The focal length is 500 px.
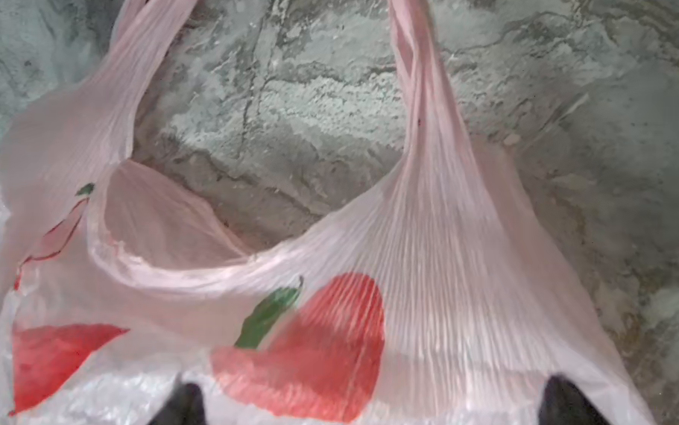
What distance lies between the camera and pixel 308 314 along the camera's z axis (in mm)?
158

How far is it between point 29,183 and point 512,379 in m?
0.24

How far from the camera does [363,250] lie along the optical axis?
0.511 ft

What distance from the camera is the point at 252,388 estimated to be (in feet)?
0.49

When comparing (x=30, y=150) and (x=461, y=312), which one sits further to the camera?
(x=30, y=150)

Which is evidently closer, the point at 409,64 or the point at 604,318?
the point at 604,318

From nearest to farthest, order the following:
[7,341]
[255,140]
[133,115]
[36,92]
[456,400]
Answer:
[456,400], [7,341], [255,140], [133,115], [36,92]

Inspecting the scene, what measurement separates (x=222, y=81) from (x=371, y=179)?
10.3 cm

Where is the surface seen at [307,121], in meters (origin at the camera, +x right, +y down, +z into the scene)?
(-0.015, -0.041, 0.234)

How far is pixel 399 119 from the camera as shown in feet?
0.68

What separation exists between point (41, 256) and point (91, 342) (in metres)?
0.08

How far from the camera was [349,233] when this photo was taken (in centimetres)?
15.9

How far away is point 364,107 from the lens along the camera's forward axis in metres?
0.22

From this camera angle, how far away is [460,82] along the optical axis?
0.19 metres

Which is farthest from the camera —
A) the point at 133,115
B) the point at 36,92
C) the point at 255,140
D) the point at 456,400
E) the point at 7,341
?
the point at 36,92

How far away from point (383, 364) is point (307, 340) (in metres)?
0.02

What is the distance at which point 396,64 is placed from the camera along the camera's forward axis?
0.20m

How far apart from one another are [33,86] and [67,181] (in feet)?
0.43

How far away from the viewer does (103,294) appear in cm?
19.6

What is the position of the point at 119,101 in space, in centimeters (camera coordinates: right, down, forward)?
(-12.5, -6.1, 29.0)

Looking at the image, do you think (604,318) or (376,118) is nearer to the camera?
(604,318)

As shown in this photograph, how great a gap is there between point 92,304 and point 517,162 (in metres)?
0.16

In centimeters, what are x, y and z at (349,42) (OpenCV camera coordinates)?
(0.5, -7.4, 22.1)
